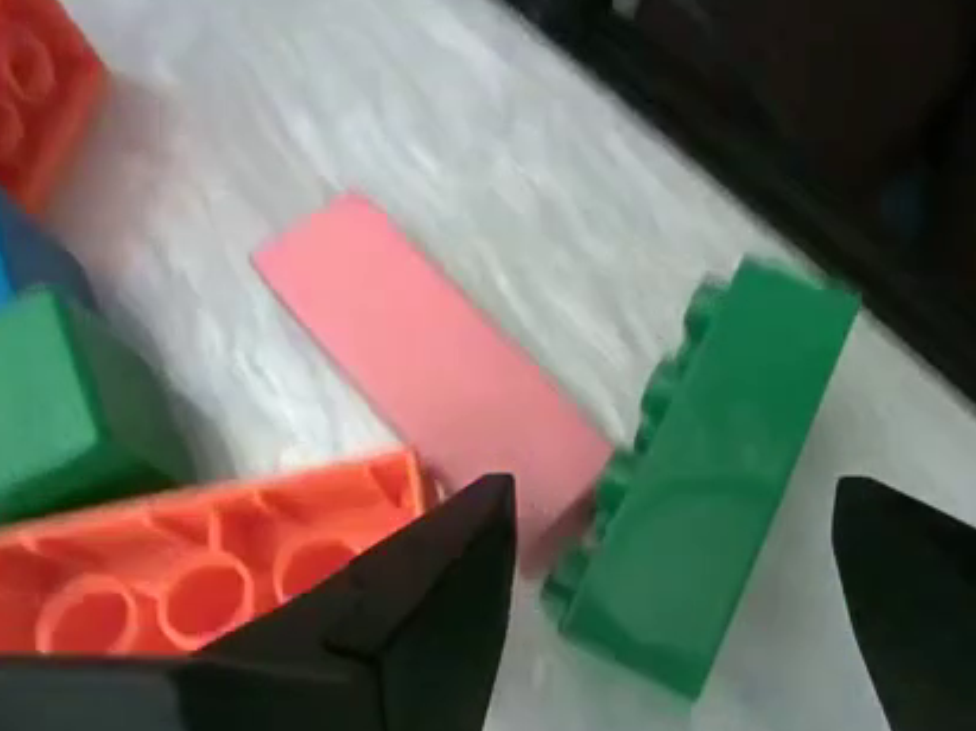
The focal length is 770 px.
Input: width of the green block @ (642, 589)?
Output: 0.02 meters.
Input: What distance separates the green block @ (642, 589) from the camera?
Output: 0.11 meters.
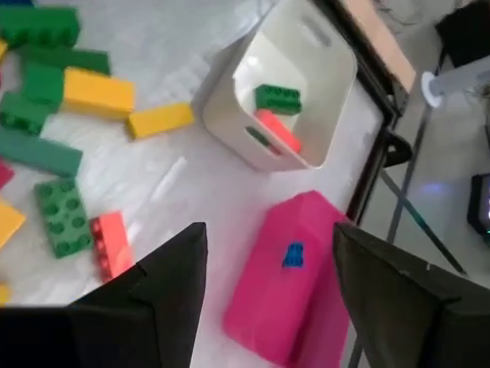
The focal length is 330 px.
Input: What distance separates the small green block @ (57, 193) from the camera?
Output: 0.28 meters.
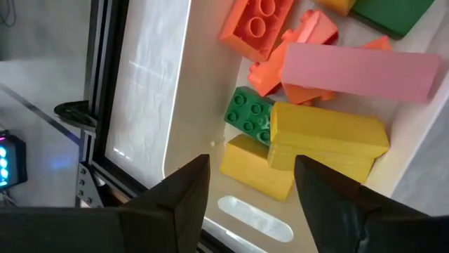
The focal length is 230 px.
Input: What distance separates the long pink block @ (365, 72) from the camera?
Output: 0.12 meters.
